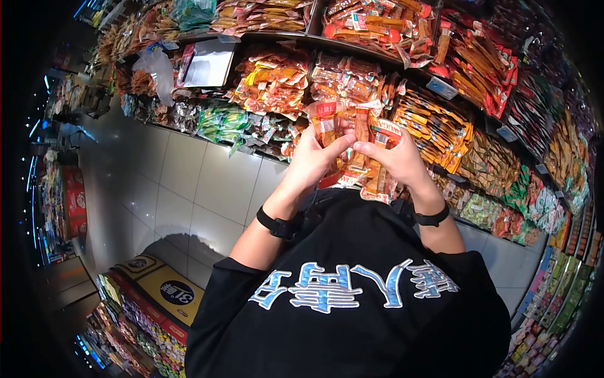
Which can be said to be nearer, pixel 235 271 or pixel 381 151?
pixel 381 151

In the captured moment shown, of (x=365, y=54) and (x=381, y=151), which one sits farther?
(x=365, y=54)

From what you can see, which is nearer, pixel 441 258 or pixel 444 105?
pixel 441 258

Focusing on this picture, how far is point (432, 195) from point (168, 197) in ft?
7.052

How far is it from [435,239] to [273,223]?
11.87 inches

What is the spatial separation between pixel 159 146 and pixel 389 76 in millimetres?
2158

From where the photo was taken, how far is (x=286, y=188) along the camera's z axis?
0.939ft

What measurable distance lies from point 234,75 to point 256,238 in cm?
61.2

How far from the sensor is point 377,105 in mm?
264

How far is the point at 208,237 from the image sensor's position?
159.9 cm

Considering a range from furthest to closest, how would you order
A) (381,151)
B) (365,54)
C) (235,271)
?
1. (365,54)
2. (235,271)
3. (381,151)

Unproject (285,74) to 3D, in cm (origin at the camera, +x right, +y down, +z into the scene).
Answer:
(-9.3, -35.9, 53.4)

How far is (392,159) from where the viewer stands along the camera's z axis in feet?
0.876

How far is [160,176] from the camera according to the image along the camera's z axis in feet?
5.224

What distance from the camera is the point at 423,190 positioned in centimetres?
26.6

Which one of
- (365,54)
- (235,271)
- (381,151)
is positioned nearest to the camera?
(381,151)

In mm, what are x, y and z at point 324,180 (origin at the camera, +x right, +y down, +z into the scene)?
(17, -12, 343)

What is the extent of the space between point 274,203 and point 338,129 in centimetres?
15.6

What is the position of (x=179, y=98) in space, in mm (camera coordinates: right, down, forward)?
(-807, -532, 856)

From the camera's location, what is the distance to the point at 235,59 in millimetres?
552

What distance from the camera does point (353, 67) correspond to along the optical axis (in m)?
0.499

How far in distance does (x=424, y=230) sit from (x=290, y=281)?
264 mm

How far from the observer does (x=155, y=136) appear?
1531 millimetres
